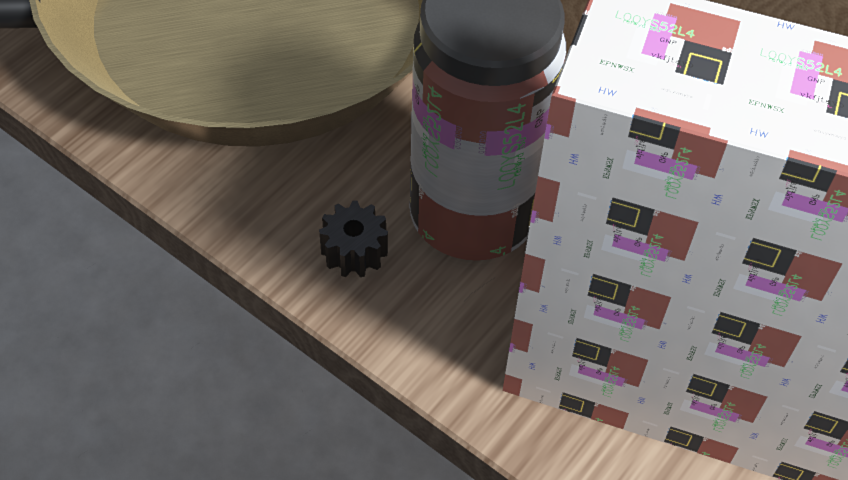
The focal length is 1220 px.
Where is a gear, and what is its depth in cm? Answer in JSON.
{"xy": [354, 239], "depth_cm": 59.8}
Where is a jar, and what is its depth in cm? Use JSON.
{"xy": [481, 120], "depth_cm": 51.9}
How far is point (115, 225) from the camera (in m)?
1.74
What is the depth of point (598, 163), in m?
0.42
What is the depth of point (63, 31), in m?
0.66
